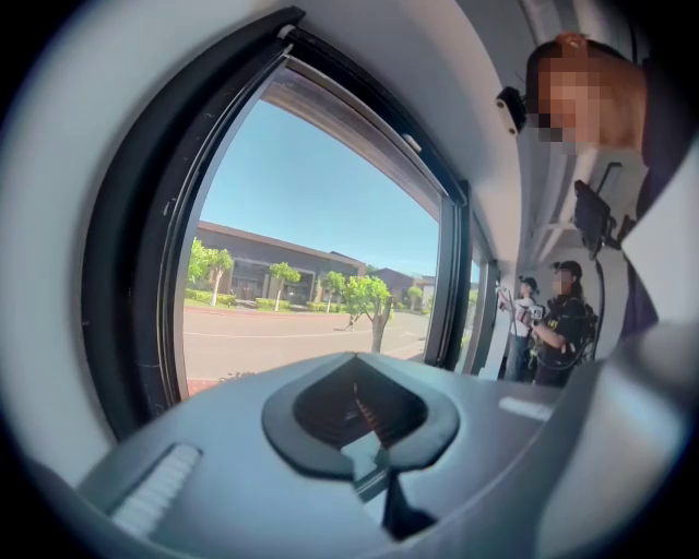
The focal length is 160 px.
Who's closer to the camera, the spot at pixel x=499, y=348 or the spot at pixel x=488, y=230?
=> Should be the spot at pixel x=488, y=230.
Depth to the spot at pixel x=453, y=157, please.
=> The depth is 20.1 inches.
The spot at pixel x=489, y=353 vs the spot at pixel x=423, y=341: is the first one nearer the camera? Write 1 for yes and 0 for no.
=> 0
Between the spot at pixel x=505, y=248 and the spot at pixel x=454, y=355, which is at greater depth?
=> The spot at pixel x=505, y=248 is farther.
